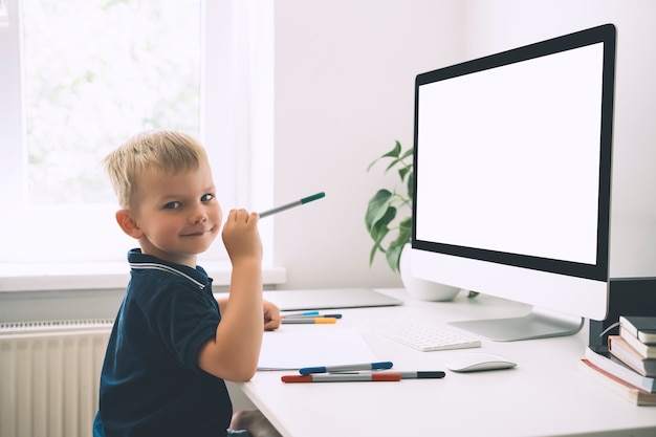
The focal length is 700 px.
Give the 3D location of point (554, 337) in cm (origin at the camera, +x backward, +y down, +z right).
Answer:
(-130, 22, 42)

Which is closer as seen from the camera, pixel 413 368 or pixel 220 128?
pixel 413 368

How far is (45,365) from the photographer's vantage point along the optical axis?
1.76m

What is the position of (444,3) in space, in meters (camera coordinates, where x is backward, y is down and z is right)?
(-2.13, -0.65, 0.35)

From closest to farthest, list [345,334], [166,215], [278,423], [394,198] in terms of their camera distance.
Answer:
[278,423], [166,215], [345,334], [394,198]

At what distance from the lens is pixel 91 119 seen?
2.11 meters

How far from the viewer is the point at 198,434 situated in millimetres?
1054

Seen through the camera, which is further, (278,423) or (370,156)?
(370,156)

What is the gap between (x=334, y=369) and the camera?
1.03 m

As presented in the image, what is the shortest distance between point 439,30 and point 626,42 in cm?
79

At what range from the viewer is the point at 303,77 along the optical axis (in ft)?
6.55

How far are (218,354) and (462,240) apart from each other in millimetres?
627

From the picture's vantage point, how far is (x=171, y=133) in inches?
44.0

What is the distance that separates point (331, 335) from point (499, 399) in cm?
41

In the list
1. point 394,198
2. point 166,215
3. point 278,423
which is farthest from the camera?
point 394,198

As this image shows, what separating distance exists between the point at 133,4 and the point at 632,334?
1.73 meters

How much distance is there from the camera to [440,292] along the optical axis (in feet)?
5.59

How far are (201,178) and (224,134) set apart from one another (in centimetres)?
113

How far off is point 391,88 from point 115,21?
85 centimetres

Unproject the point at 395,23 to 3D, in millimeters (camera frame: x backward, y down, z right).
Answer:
(-2084, -577, 200)

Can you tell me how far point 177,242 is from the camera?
3.54 feet

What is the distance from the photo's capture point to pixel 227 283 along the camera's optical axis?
6.38 feet

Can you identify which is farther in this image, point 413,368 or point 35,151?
point 35,151
